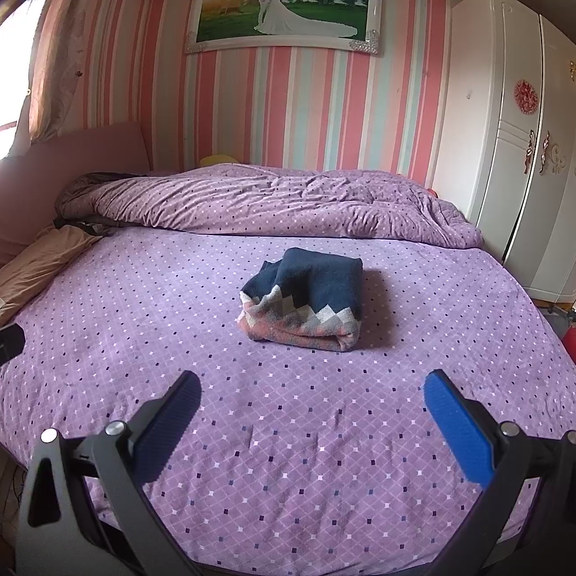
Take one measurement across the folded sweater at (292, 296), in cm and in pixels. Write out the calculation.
Actual size ≈ 27.1 cm
Endpoints: (242, 289), (362, 306)
Size in the image = sqrt((362 - 242)^2 + (306 - 289)^2) = 121 px
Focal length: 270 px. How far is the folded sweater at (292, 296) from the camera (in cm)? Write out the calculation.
Depth = focal length * actual size / size in the image = 270 * 27.1 / 121 = 60.5 cm
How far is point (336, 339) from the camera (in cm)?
57.3
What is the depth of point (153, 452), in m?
0.067
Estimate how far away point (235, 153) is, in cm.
172.7
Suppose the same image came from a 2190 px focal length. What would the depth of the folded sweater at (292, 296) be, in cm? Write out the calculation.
Depth = focal length * actual size / size in the image = 2190 * 27.1 / 121 = 490.5 cm
